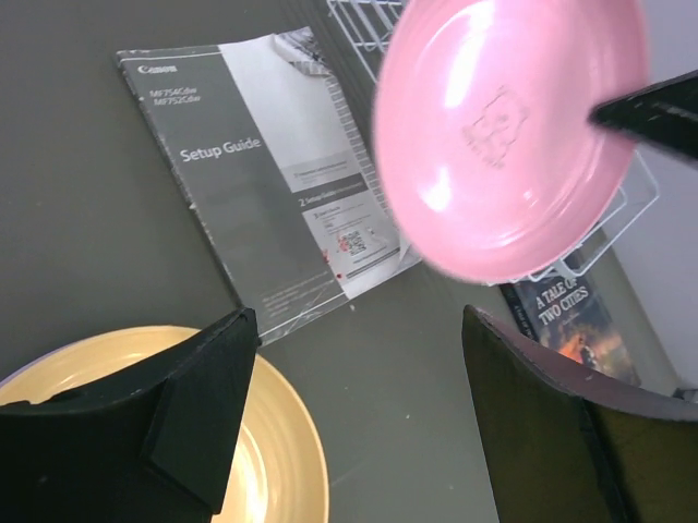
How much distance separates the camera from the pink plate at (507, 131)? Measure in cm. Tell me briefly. The pink plate at (507, 131) lies at roughly 28.1cm from the camera.
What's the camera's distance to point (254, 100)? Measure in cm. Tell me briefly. The camera sees point (254, 100) at a depth of 38.2cm.
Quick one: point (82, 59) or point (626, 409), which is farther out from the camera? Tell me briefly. Of point (626, 409) and point (82, 59), the one with the larger depth is point (82, 59).
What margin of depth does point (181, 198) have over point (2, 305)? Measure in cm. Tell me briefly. The distance from the camera to point (181, 198) exceeds that to point (2, 305) by 7.8cm.
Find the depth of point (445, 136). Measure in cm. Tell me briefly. Along the camera's viewing axis, point (445, 136) is 26.5cm out.
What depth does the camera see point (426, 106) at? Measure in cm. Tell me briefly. The camera is separated from point (426, 106) by 25.2cm.
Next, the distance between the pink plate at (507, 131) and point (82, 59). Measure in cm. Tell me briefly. The straight-line distance between the pink plate at (507, 131) and point (82, 59) is 31.8cm.
